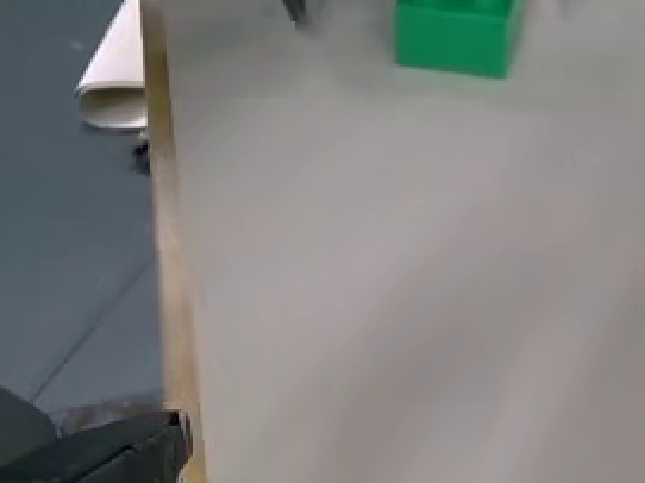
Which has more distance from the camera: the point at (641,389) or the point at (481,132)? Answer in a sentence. Of the point at (481,132) and the point at (641,389), the one sitting further away is the point at (481,132).
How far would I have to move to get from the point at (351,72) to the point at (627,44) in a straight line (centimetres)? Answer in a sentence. The distance separating the point at (351,72) and the point at (627,44) is roughly 8.0 centimeters.
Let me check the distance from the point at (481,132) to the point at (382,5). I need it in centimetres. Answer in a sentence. The real-world distance between the point at (481,132) and the point at (382,5) is approximately 6.7 centimeters.
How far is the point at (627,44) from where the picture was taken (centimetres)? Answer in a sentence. The range from the camera to the point at (627,44) is 27.2 centimeters.
